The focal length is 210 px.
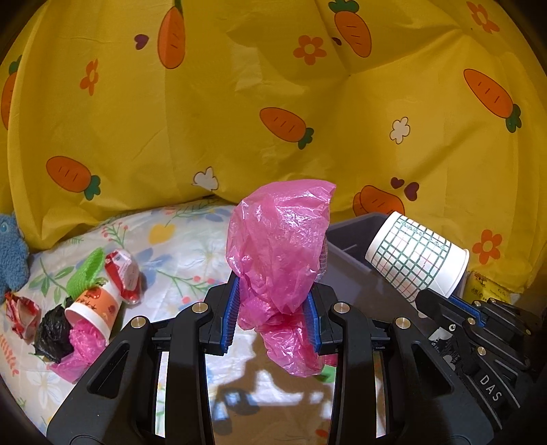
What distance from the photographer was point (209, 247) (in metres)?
0.356

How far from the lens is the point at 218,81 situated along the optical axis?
38.2 cm

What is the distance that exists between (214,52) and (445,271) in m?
0.530

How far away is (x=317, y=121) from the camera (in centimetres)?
52.1

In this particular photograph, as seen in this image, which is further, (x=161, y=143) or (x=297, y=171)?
(x=297, y=171)

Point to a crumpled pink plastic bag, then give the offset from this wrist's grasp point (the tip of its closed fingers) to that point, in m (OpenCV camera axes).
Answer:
(279, 253), offset (0.004, -0.020, -0.045)

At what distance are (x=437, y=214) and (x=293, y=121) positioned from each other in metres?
0.437

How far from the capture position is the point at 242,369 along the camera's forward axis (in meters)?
0.187

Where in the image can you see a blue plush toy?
[12, 255]

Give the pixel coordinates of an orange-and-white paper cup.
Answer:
(97, 308)

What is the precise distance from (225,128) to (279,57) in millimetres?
227

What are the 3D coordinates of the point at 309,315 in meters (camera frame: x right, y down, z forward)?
(0.016, 0.041, 0.080)

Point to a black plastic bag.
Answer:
(53, 334)

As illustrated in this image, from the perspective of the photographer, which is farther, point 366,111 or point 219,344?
point 366,111

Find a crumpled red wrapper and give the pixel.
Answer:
(21,313)

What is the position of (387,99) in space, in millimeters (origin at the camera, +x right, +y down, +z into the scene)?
(293, -298, 399)

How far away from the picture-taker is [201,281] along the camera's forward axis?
0.298m

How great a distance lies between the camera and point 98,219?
38.7cm

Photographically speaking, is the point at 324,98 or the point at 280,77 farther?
the point at 324,98

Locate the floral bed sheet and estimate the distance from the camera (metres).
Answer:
[191, 250], 0.348 metres

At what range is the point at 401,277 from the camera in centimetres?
12.9

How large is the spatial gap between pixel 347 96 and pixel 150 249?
0.616 metres

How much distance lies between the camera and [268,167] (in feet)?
1.775
